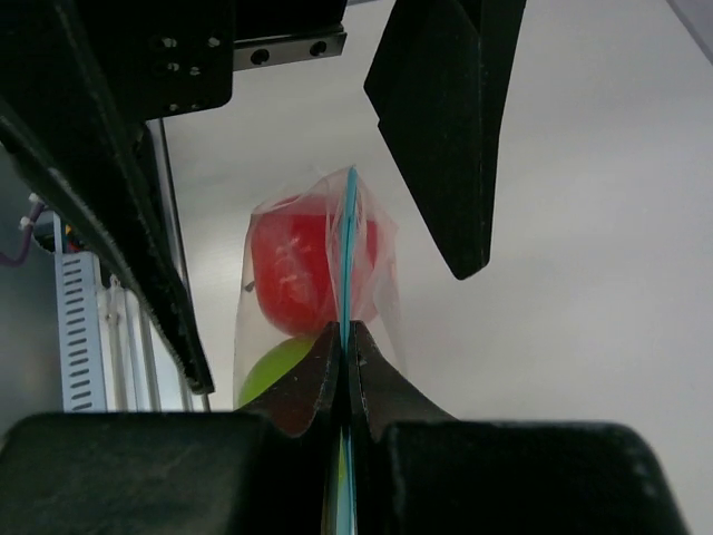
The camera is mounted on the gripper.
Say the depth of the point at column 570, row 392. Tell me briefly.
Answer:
I'd estimate 42.3 cm.
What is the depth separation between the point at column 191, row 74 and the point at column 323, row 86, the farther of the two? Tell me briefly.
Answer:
Just about 42.8 cm.
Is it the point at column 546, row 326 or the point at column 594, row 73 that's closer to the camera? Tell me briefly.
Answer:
The point at column 546, row 326 is closest.
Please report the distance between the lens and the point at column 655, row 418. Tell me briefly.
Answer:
Roughly 41.6 cm.
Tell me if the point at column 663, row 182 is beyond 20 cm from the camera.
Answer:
Yep.
